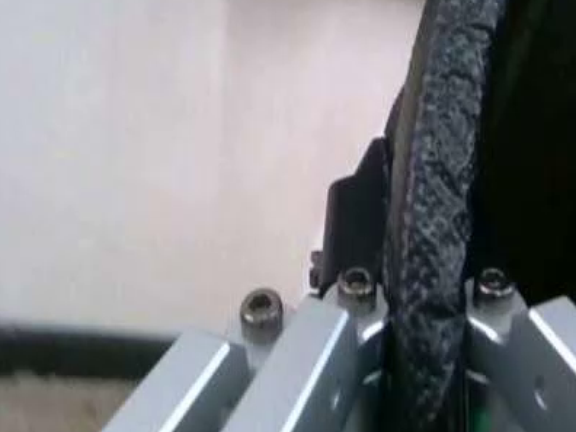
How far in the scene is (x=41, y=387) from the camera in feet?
1.840

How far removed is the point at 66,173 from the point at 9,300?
0.435 feet

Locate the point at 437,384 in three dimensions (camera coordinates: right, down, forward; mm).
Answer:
(28, 24, 87)

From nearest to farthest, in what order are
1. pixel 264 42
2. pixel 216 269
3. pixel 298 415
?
pixel 298 415 → pixel 264 42 → pixel 216 269

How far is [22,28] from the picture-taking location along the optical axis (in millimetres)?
433

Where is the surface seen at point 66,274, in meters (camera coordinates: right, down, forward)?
(-0.229, 0.044, 0.535)

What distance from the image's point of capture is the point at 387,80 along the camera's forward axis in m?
0.472

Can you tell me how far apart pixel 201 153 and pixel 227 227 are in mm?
71

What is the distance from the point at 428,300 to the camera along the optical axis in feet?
0.294

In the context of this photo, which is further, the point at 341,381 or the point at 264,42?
the point at 264,42

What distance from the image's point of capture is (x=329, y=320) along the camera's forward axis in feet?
0.281

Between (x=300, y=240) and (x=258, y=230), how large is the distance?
0.048 metres

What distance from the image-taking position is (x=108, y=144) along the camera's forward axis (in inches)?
18.90

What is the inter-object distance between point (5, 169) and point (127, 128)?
0.116 meters

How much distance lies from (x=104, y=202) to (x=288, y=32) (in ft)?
0.748

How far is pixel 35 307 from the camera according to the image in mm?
548

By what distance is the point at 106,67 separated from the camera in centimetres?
45.1

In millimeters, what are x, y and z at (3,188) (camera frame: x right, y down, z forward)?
(-269, -21, 490)

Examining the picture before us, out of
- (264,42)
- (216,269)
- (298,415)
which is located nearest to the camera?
(298,415)

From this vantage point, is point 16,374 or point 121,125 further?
point 16,374

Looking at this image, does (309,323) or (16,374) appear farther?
(16,374)

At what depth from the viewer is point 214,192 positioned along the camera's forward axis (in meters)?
0.510

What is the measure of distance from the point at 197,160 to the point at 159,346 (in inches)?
7.16
